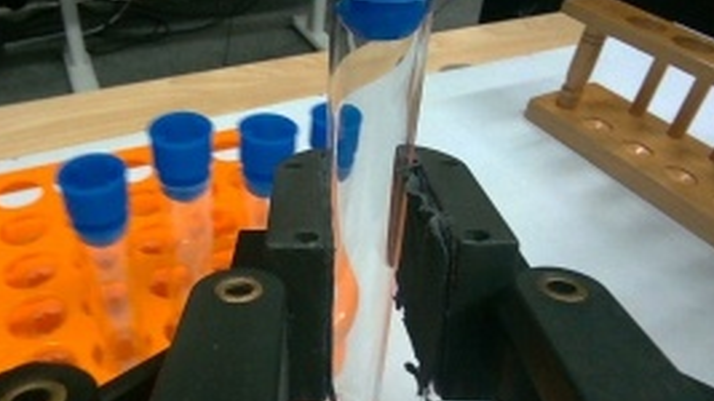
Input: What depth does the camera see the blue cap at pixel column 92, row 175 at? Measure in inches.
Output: I'd estimate 5.5in.
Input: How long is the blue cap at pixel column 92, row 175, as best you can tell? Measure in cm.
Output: It comes to about 2.2cm.
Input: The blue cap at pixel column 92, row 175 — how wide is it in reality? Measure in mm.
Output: It measures about 14mm.
